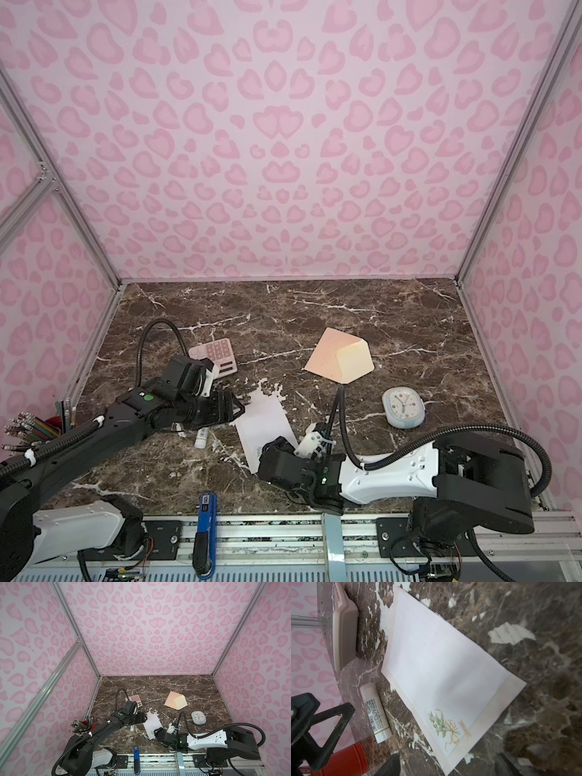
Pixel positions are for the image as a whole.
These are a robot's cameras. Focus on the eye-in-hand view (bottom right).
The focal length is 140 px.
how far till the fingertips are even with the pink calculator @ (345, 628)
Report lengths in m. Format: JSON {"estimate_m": 0.181}
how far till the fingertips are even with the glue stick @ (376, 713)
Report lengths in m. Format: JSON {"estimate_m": 0.120}
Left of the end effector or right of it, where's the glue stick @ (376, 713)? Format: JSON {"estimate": "left"}
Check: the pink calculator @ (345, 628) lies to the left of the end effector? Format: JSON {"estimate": true}
